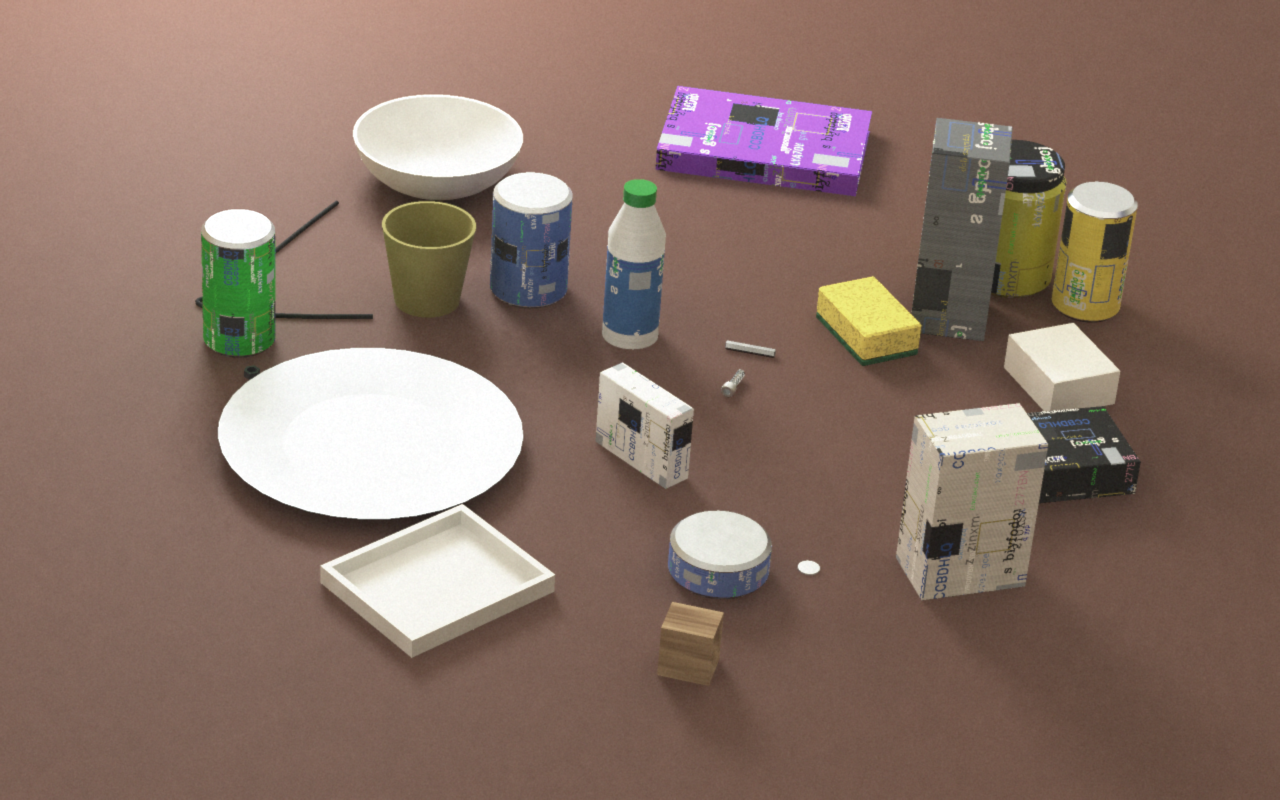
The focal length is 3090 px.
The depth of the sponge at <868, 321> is 9.4 ft.
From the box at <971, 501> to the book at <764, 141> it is 2.4 ft.
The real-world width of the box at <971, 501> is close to 0.4 ft.
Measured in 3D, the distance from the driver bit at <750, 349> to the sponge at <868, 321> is 0.4 ft.
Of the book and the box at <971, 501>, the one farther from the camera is the book.
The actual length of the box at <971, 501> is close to 0.5 ft.
